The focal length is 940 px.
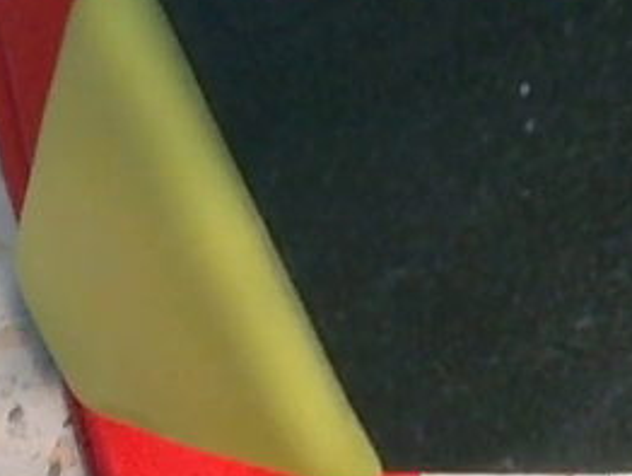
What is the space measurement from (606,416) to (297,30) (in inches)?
1.08

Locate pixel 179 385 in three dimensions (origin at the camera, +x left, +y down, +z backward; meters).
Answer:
(0.010, 0.011, -0.067)

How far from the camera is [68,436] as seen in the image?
89 mm

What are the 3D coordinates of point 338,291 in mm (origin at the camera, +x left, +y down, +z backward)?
(-1, 3, -55)

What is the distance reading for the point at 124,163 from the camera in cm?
6.1

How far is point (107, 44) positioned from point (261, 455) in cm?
2.7

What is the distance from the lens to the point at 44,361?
0.09m

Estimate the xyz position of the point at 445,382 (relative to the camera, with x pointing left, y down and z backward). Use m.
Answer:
(-0.008, 0.008, -0.054)

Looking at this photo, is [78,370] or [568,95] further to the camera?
[78,370]

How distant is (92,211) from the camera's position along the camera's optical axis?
6.7 cm

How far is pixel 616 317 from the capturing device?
0.165 feet

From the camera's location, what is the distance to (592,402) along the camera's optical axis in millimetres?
51

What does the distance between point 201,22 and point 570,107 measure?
2.1 cm

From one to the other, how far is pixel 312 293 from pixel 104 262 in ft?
0.06

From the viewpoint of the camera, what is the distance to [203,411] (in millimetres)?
66

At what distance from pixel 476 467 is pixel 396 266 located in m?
0.01

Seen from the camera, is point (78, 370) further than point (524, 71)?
Yes

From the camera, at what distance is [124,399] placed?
0.08 metres

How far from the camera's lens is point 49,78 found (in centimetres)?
9.8

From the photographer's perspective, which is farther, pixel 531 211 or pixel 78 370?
pixel 78 370
